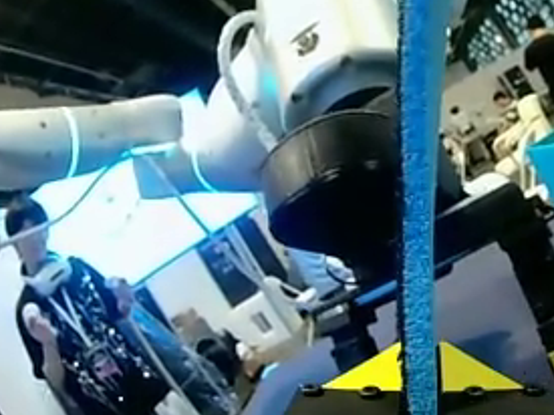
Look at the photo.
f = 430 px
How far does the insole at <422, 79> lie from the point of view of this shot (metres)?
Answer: 0.07 meters
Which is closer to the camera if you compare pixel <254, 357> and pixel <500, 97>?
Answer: pixel <254, 357>
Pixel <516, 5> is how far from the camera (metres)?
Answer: 6.40 meters
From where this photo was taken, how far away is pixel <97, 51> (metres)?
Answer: 5.66 meters
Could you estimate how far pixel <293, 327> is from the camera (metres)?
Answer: 4.32 meters
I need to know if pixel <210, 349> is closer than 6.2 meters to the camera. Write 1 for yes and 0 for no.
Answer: 1
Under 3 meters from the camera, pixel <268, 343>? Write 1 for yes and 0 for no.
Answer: 0
